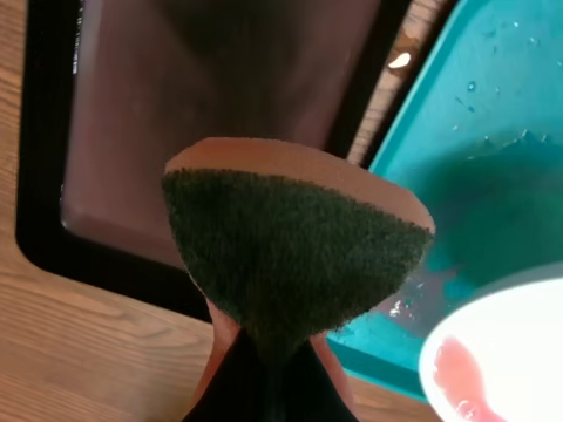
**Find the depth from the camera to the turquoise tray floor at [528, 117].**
23.9 centimeters

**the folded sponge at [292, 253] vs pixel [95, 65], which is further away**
Pixel [95, 65]

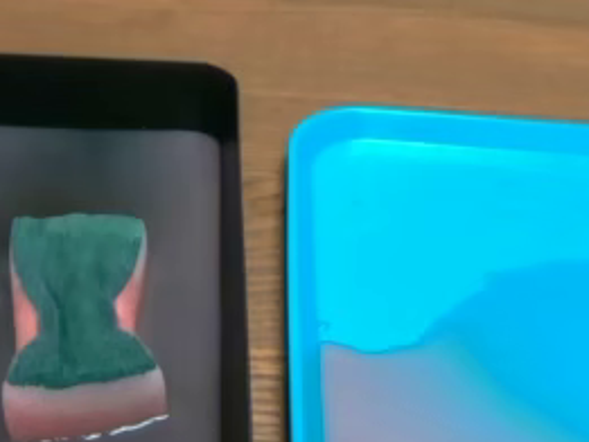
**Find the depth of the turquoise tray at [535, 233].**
37.7 centimeters

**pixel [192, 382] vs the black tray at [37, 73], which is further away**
The black tray at [37, 73]

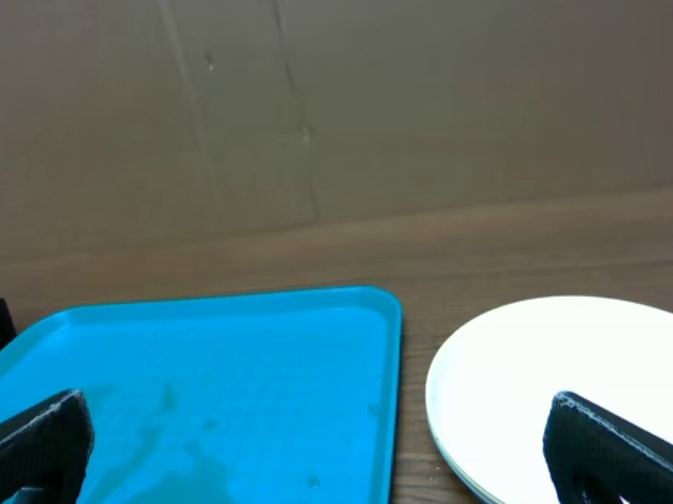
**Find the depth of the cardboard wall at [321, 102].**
58.4 centimeters

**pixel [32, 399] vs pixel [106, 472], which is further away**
Pixel [32, 399]

